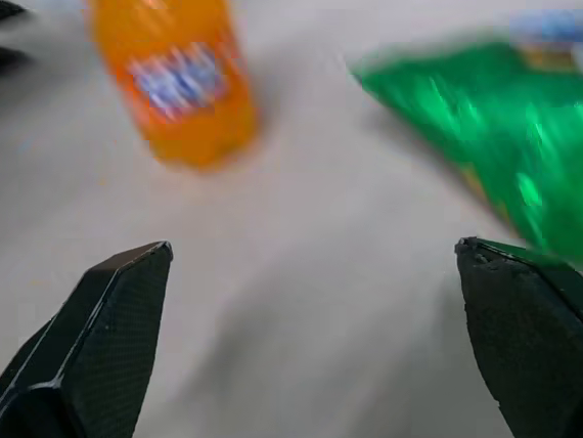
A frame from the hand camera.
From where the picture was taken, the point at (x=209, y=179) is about 175 millimeters away.
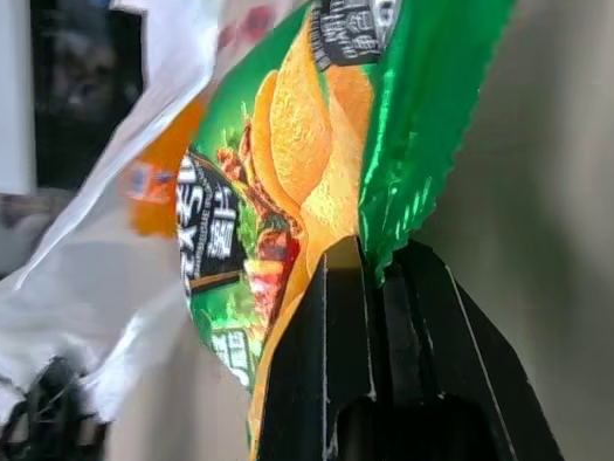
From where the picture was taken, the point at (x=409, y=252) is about 80 millimeters away.
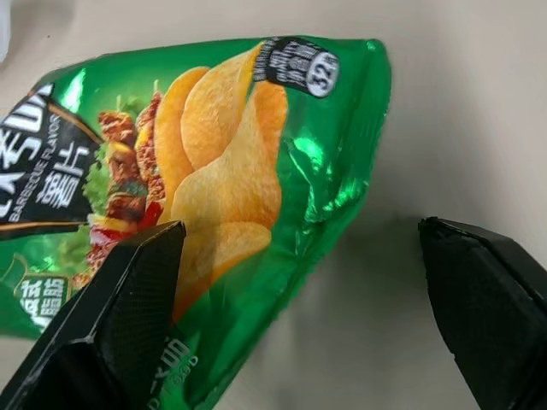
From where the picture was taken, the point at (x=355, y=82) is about 97 millimeters away.
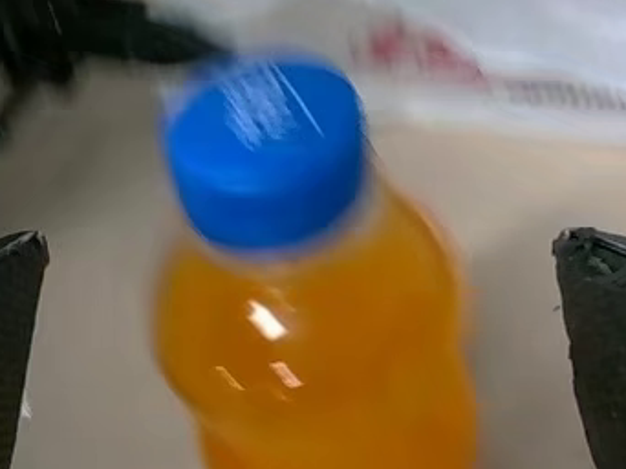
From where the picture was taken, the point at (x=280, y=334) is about 114 millimeters away.
